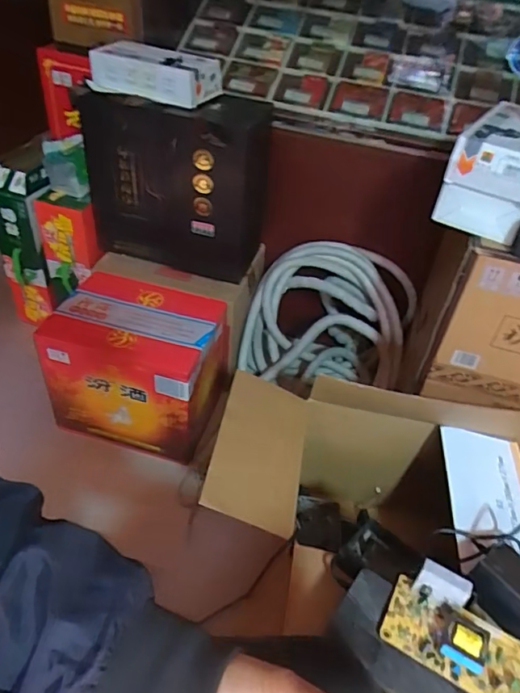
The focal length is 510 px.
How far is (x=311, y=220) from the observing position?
1.306 m

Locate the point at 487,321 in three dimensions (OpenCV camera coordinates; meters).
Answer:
(0.351, -0.039, 0.782)

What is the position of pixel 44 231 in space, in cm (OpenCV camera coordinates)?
(-48.8, -26.1, 116.2)

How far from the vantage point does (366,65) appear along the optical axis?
1101mm

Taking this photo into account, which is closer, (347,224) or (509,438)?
(509,438)

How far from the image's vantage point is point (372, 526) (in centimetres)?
73.4

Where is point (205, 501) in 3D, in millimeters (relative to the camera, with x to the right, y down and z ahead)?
(-77, 220, 729)

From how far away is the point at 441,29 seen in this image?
1154 mm

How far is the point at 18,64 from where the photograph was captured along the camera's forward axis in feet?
4.324

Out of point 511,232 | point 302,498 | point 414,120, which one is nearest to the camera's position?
point 511,232

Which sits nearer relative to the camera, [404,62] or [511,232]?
[511,232]

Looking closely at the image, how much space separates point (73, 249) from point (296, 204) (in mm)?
550

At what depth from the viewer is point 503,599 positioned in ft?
2.034

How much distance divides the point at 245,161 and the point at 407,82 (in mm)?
456

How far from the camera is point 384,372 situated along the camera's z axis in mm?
1186

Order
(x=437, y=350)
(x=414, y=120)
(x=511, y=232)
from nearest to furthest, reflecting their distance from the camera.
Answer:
(x=511, y=232) → (x=437, y=350) → (x=414, y=120)

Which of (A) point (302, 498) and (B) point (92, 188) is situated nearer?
(A) point (302, 498)

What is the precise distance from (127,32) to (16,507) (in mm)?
1047

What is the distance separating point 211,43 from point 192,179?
35.3cm

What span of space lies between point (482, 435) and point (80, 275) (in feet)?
3.101

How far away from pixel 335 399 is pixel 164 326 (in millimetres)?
380

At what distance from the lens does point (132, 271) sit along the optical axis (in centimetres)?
117.4

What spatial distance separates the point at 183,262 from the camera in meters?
1.195
